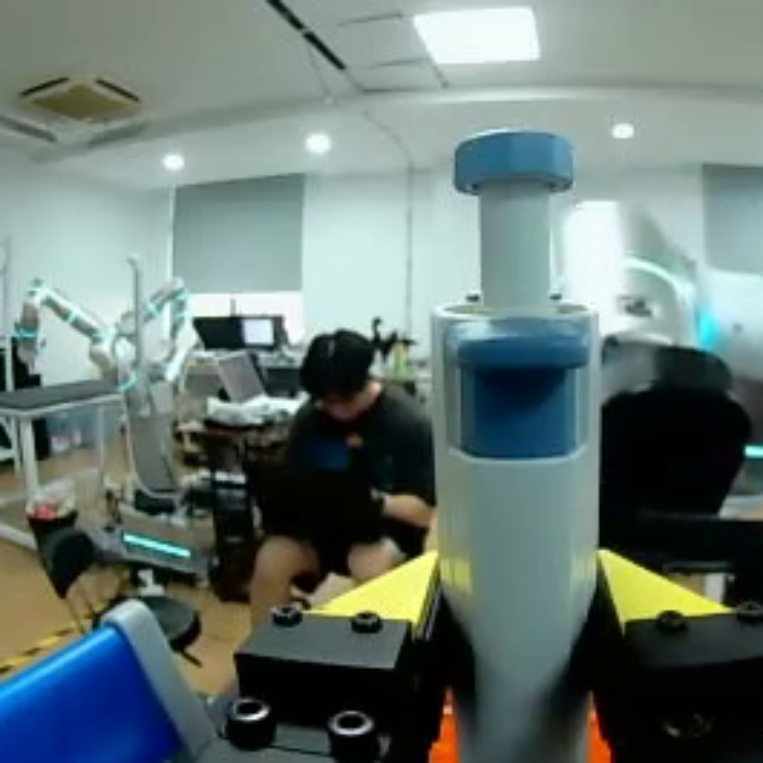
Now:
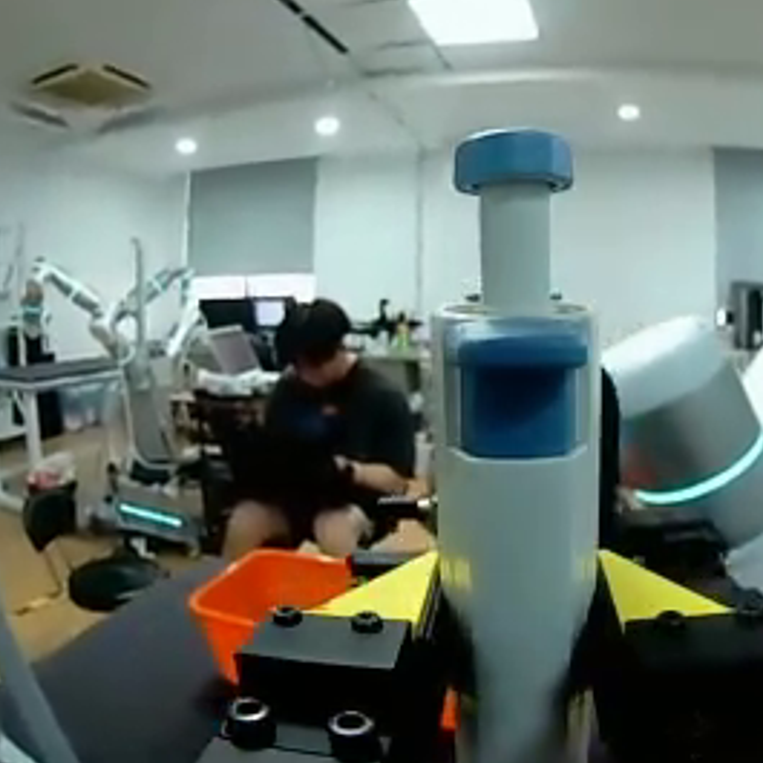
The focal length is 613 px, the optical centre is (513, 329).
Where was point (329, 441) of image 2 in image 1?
[357, 473]
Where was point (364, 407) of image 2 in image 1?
[389, 437]
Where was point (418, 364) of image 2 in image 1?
[415, 384]
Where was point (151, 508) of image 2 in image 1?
[157, 539]
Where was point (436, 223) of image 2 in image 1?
[424, 241]
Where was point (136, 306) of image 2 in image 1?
[132, 329]
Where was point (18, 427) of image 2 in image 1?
[6, 451]
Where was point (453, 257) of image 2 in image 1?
[441, 277]
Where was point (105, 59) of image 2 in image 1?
[97, 72]
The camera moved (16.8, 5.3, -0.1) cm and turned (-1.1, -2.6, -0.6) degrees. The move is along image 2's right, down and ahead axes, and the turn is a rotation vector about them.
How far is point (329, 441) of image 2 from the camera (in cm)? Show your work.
In image 1: (357, 473)
Lens distortion: too large to triangulate
Depth ≈ 180.3 cm
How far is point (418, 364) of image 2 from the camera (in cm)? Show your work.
In image 1: (415, 384)
Lens distortion: small
With the camera's turn undone = (415, 384) rotated by (1.1, 2.6, 0.6) degrees = (443, 371)
Disparity in x = 443 - 418 = 25 px
Pixels from centre = 443 - 513 = -70 px
Depth = (focal length · move right - pixels from centre · move ahead) / disparity = (613 · 16.8 - (-70) · (-0.1)) / 25 = (10298.4 - 7) / 25 = 10291.4 / 25 = 411.7 cm
